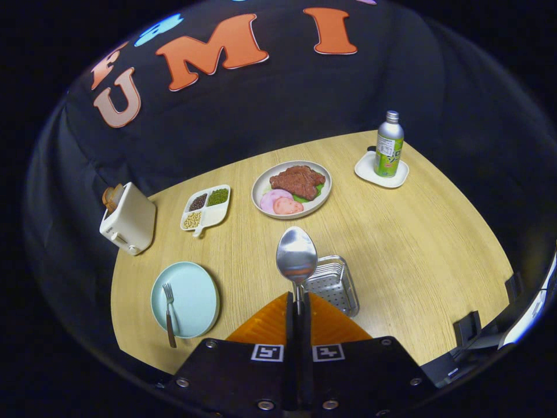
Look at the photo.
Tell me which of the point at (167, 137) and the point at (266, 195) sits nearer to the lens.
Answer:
point at (266, 195)
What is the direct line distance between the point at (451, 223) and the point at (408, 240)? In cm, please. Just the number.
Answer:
12
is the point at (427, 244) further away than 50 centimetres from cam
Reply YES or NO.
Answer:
NO.
